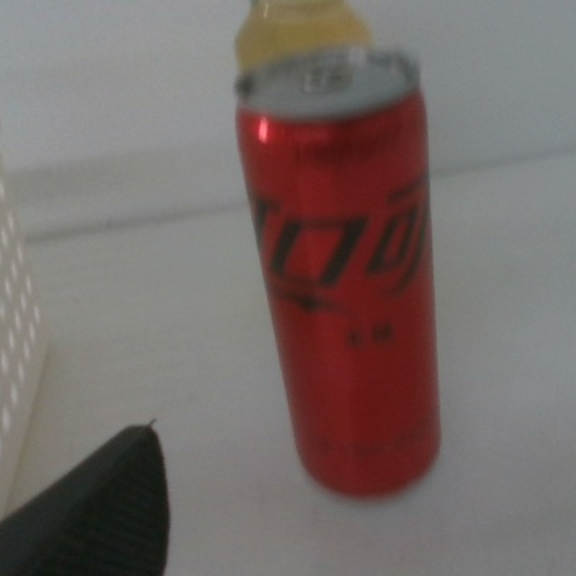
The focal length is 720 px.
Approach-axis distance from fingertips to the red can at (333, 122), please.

89 millimetres

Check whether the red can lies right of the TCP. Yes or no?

no

